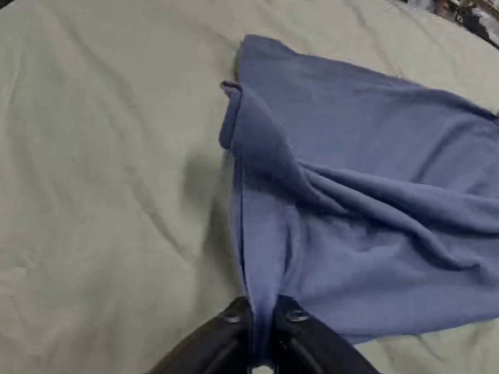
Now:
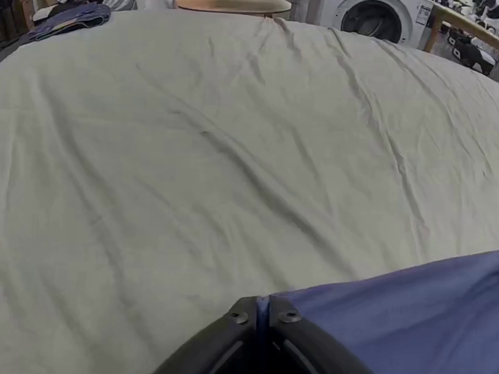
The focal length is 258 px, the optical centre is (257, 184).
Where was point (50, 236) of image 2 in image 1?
[55, 122]
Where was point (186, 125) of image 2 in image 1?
[200, 34]
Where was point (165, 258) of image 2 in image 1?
[176, 131]
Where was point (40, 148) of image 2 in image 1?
[51, 57]
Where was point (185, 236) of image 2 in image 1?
[198, 114]
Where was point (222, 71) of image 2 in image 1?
out of view
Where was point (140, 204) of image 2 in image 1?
[153, 89]
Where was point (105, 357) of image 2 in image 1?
[99, 231]
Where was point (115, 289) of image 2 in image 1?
[120, 161]
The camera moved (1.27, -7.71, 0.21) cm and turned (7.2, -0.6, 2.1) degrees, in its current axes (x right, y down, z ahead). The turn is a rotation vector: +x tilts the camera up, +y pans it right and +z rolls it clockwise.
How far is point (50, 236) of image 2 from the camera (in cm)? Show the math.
Match in image 1: (55, 122)
Lens distortion: too large to triangulate
Depth by eye ~ 19.4 cm
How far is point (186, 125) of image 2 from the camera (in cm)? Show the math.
Match in image 1: (200, 34)
Lens distortion: too large to triangulate
Depth by eye ~ 30.7 cm
